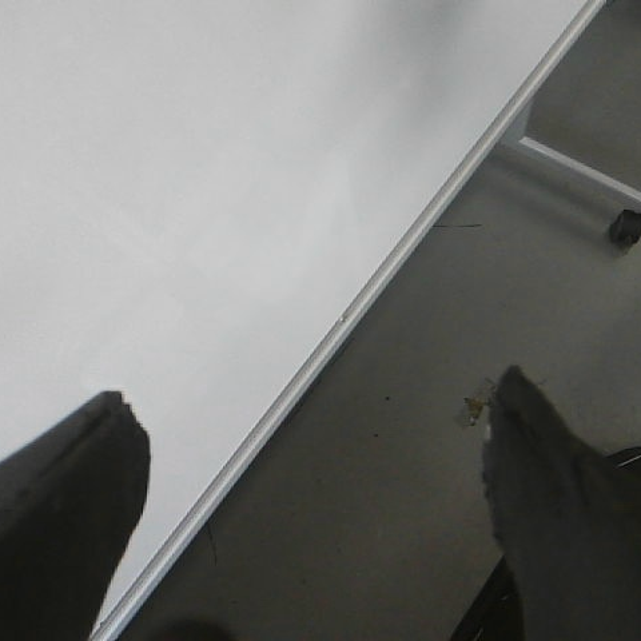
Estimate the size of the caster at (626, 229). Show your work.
Physical size ≈ 6.8 cm
Edge pixels: (617, 248), (635, 211)
Size in the image = √((635 − 617)² + (248 − 211)²) = 41 px
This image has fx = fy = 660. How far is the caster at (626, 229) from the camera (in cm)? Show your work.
Distance = focal length × physical size ÷ size in the image = 660 × 6.8 ÷ 41 = 109.5 cm
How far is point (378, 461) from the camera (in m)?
1.037
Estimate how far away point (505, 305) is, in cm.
112.6
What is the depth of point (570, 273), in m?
1.137
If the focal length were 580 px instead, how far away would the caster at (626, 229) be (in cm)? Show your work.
Distance = focal length × physical size ÷ size in the image = 580 × 6.8 ÷ 41 = 96.2 cm
